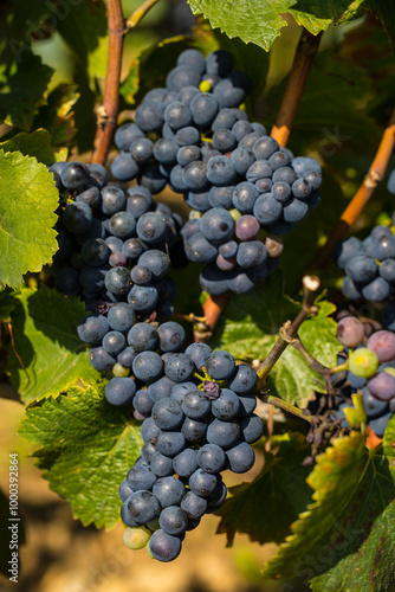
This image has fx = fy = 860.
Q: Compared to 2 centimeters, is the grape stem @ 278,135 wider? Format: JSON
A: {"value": false}
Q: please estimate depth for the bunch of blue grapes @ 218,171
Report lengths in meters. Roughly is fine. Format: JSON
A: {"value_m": 0.39}
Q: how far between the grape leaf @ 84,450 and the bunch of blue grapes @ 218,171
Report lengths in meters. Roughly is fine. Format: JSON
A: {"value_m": 0.15}
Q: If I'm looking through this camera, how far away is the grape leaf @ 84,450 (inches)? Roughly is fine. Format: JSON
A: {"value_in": 17}
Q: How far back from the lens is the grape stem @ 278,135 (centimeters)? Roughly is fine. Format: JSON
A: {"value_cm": 42}
